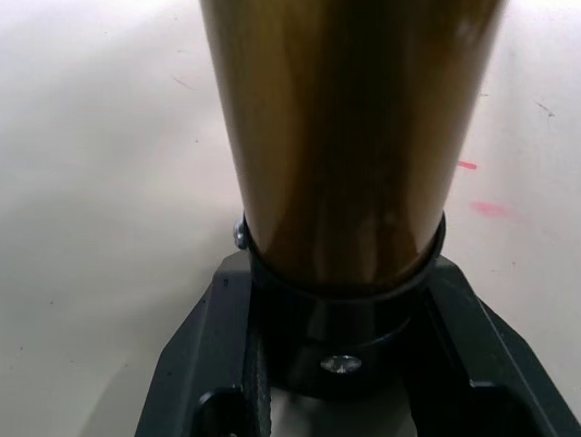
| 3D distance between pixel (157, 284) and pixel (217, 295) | 3.8 cm. |
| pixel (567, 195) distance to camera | 12.1 cm. |
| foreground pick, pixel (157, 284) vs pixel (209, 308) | Pixel (209, 308). |
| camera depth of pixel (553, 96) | 15.1 cm. |
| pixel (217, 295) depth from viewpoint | 6.9 cm. |
